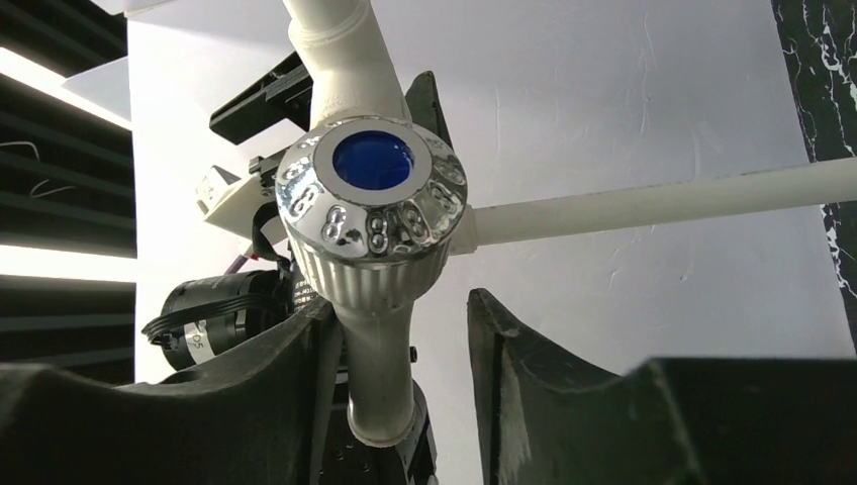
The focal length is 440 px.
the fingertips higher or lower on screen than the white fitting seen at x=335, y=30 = lower
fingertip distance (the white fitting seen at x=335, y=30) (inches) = 3.9
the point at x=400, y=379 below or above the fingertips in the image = below
